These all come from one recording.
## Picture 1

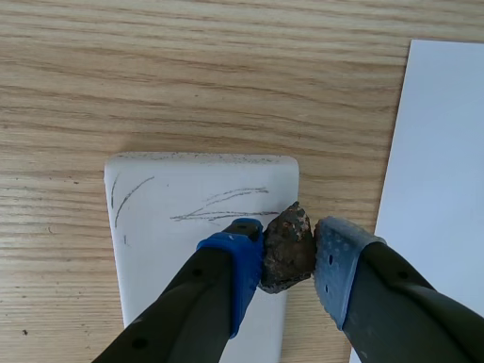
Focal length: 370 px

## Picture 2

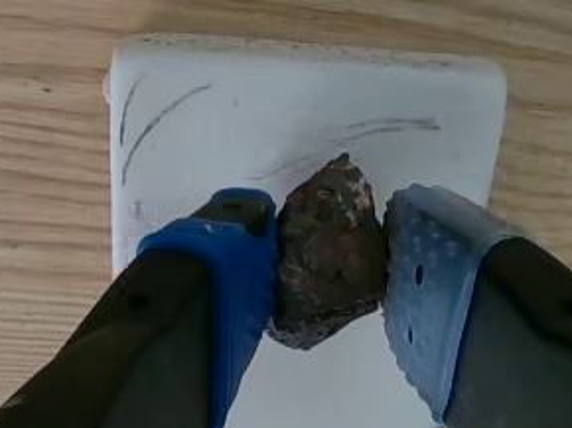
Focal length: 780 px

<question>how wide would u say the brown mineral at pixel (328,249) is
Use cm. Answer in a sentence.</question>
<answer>I'd put it at 1.9 cm.</answer>
